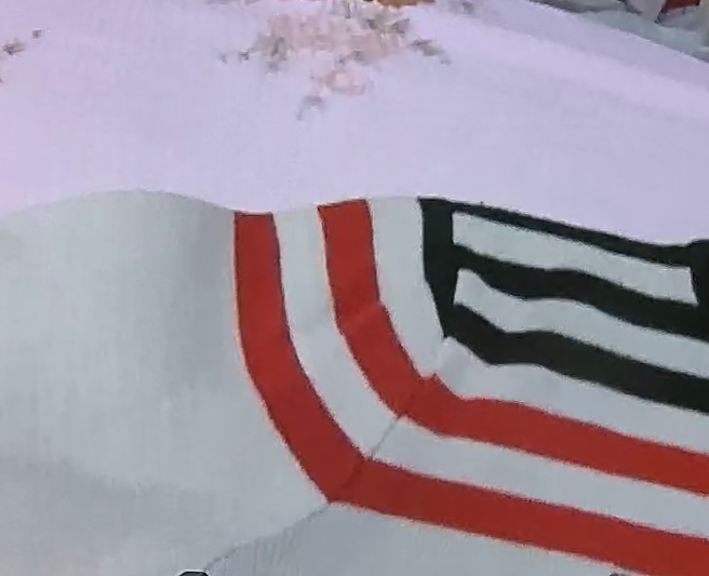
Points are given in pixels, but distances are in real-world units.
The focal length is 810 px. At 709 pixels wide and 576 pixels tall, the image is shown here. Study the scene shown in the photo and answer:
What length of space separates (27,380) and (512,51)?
1.128 feet

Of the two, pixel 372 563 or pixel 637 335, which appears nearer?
pixel 372 563

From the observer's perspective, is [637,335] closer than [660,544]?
No

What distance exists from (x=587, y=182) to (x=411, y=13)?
0.19 metres

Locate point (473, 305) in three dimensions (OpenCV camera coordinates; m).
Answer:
(0.045, 0.006, 0.306)

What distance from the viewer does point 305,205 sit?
0.35 meters

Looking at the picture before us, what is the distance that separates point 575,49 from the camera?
19.25 inches

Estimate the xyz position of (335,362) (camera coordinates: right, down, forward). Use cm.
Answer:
(-0.7, 2.6, 28.0)

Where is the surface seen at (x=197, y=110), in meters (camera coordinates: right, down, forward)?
(-0.081, -0.090, 0.400)

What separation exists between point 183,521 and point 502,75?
325mm

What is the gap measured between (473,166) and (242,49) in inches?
6.27

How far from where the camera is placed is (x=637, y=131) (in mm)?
423

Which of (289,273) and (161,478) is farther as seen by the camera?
(289,273)

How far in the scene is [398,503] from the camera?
0.24 meters

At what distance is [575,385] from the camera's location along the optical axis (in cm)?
28.3

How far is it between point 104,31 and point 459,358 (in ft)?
1.01

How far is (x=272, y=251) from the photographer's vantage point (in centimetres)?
32.1

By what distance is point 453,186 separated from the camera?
0.37m

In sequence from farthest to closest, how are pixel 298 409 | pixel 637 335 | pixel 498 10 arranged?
pixel 498 10 → pixel 637 335 → pixel 298 409

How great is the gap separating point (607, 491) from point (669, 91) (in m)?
0.31

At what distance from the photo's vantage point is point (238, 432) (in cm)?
25.5

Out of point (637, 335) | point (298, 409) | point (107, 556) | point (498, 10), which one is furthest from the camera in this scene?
point (498, 10)

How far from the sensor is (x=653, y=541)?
0.24 m
